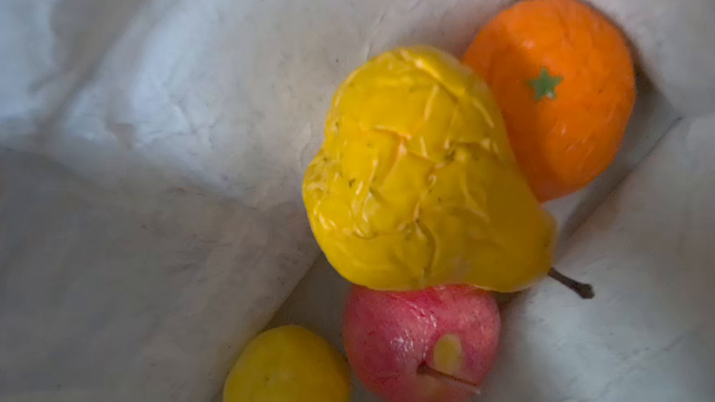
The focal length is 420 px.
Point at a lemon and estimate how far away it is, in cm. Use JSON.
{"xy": [286, 399], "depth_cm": 16.4}
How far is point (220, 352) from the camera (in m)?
0.183
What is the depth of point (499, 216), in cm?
11.4
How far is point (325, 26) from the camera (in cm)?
12.0
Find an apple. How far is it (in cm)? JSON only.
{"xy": [422, 351], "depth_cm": 14.6}
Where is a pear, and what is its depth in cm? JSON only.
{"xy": [422, 176], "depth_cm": 10.5}
